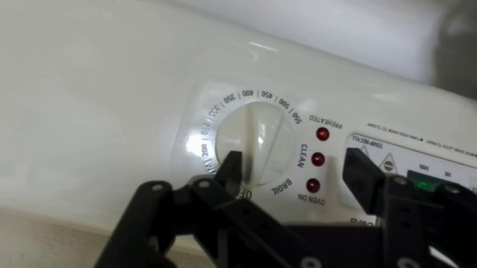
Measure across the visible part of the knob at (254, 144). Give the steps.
Real span ≈ 5.1 cm
Edges: (239, 107), (270, 181)
Apparent span = √((270 − 239)² + (181 − 107)²) = 80 px
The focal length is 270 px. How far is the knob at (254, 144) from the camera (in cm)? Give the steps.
Distance = focal length × real span / apparent span = 270 × 5.1 / 80 = 17.2 cm
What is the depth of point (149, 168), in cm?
16.7
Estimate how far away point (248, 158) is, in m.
0.172
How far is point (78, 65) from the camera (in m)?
0.169
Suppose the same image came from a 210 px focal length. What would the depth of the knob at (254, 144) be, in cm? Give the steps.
Distance = focal length × real span / apparent span = 210 × 5.1 / 80 = 13.4 cm
